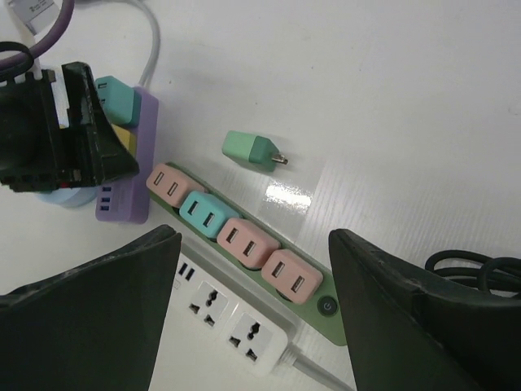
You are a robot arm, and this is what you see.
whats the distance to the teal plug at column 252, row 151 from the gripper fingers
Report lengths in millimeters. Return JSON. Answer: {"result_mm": 163}
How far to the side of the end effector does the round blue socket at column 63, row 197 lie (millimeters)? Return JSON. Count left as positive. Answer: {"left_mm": 230}
